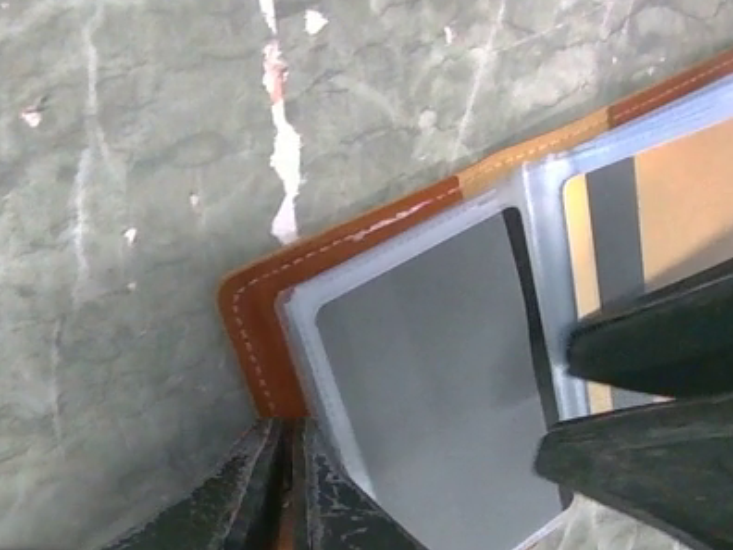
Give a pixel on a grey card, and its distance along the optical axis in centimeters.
[439, 369], 16.1 centimetres
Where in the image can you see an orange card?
[674, 191]
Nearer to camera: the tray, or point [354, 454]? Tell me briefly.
I can't see the tray here.
